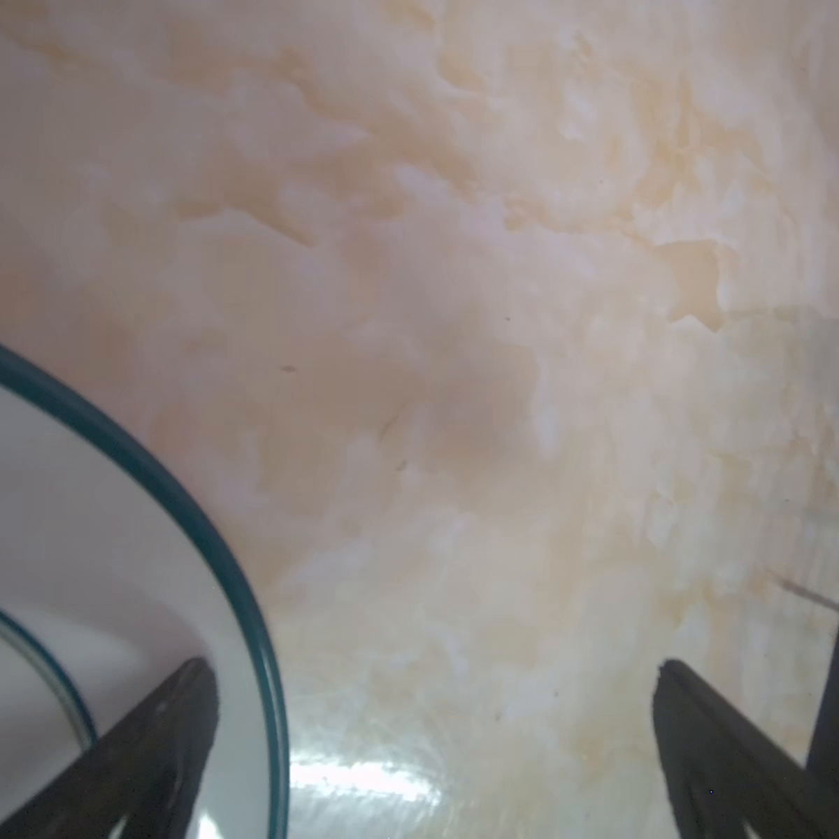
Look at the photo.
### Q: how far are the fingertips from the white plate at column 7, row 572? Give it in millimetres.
The gap is 81 mm.

